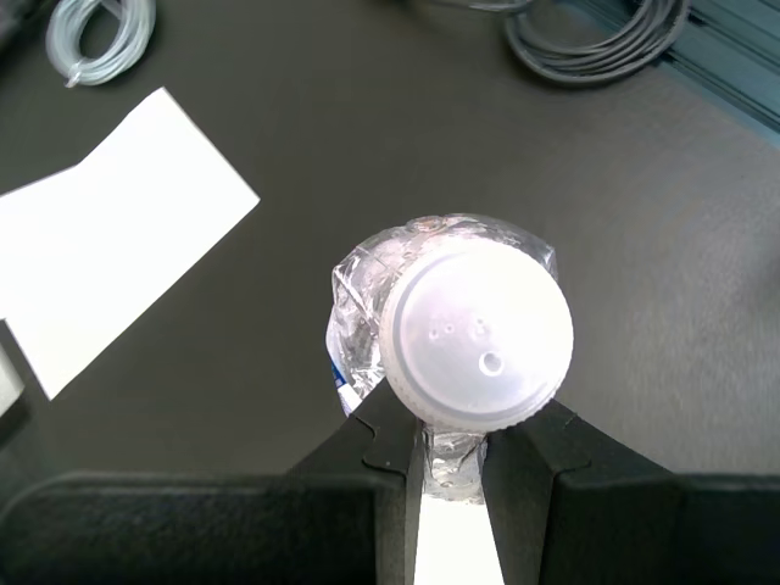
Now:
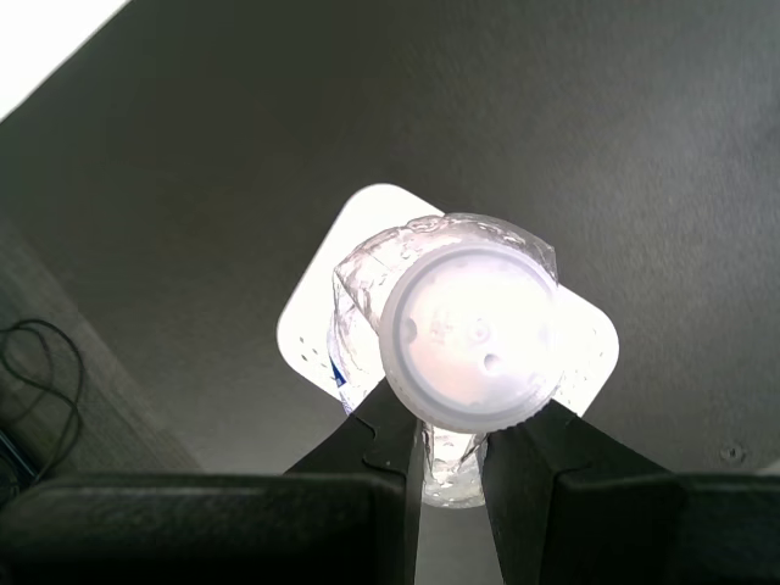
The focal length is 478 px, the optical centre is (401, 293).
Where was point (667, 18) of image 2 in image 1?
[592, 279]
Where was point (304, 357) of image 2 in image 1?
out of view
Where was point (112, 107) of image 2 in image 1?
[157, 369]
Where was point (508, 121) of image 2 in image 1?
hidden
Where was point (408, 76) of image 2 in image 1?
hidden
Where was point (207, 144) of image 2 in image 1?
[229, 396]
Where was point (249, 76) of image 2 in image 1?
[263, 340]
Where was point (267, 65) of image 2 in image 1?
[277, 331]
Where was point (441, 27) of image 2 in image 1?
hidden
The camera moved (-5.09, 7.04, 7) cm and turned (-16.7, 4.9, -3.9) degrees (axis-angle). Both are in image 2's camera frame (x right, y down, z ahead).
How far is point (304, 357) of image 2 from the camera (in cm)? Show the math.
Same point in image 1: out of view, so can't triangulate
Depth by eye ≈ 33.5 cm
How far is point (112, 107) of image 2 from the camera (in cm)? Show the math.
Same point in image 1: (157, 369)
Lens distortion: small
With the camera's turn undone = (157, 369) rotated by (16.7, -4.9, 3.9) degrees = (102, 210)
Shift in y = 210 - 107 = 103 px
Pixels from centre = 210 - 293 = -83 px
Depth = (focal length · move down - pixels from centre · move ahead) / shift = (478 · 7.04 - (-83) · 7) / 103 = (3365.12 - (-581)) / 103 = 3946.12 / 103 = 38.3 cm
